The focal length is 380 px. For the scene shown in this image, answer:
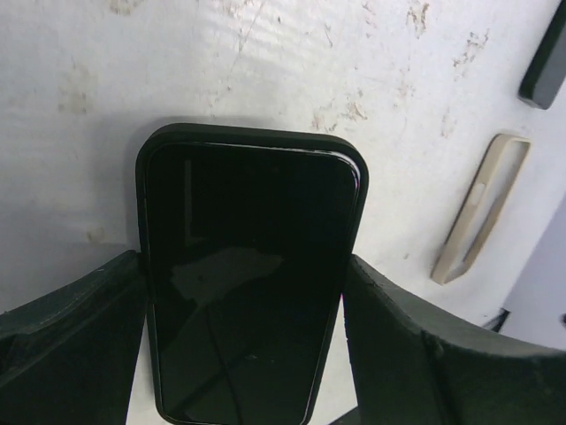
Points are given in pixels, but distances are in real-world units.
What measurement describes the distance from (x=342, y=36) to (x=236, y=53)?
5.7cm

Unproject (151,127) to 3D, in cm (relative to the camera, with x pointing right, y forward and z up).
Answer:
(-4.5, 13.0, 2.9)

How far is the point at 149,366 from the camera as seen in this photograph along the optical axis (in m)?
0.177

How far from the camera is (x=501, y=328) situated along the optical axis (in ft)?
2.546

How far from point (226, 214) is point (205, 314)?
0.149ft

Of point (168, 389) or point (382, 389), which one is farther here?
point (168, 389)

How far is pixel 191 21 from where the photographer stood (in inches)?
4.85

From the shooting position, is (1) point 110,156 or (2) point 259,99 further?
(2) point 259,99

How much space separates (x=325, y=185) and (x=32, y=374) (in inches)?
3.59

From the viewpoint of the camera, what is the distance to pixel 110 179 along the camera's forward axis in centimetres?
12.7

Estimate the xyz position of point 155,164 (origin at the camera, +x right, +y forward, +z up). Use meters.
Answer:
(-0.040, 0.116, 0.015)

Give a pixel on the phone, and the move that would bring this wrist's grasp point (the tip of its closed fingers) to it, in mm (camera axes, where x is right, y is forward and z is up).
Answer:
(250,292), offset (3, -6, -11)

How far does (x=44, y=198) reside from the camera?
11.5cm

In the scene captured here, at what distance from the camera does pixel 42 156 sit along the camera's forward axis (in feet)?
0.360

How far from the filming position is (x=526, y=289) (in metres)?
0.736

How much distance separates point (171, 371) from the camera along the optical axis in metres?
0.161

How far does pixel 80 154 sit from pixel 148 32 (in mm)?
43

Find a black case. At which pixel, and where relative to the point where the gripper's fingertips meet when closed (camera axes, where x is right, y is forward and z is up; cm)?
(250, 133), offset (0.6, -2.9, 4.3)

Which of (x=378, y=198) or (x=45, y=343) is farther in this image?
(x=378, y=198)
